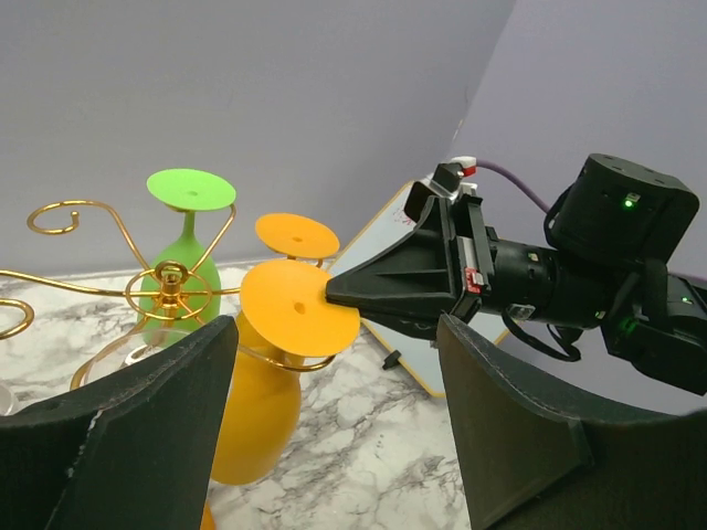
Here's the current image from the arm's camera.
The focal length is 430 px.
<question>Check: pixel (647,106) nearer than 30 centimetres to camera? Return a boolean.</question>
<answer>False</answer>
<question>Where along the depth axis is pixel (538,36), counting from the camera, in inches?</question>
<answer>Around 31.8 inches</answer>
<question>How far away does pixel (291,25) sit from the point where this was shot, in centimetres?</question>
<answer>Around 64.4 centimetres</answer>
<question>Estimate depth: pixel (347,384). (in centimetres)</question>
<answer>Around 71.1 centimetres</answer>
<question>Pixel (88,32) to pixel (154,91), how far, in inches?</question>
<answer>Around 3.9 inches</answer>
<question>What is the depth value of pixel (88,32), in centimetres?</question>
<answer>Around 52.6 centimetres</answer>
